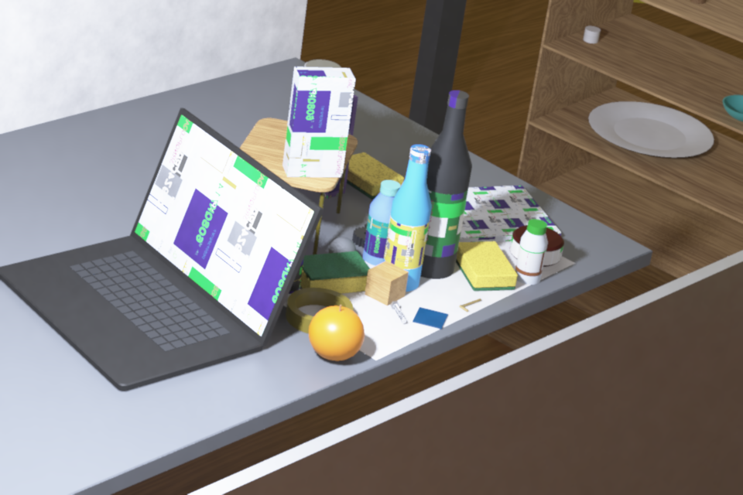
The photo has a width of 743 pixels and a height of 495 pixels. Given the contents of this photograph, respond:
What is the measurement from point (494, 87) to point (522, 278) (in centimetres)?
253.5

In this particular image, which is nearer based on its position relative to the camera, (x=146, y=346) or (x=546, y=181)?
(x=146, y=346)

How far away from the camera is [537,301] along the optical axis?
3.000 metres

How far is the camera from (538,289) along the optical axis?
3.023 m

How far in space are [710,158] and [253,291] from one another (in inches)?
59.78

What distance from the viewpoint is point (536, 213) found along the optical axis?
10.588ft

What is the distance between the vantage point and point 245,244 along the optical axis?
279.6cm

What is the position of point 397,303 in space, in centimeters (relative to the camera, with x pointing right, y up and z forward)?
(3.9, -8.5, 290.5)

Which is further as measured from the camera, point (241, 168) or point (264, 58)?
point (264, 58)

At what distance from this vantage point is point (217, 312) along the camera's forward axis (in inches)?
110.73

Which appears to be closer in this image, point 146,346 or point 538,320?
point 146,346

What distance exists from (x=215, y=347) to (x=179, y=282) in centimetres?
18.3

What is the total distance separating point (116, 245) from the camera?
116.06 inches

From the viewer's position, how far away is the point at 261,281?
276.4 cm

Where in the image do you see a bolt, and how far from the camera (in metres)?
(398,310), 2.890 metres

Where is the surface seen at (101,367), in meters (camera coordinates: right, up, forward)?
(-0.373, -0.166, 2.648)

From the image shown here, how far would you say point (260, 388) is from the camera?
105.22 inches

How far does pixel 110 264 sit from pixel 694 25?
3643 millimetres
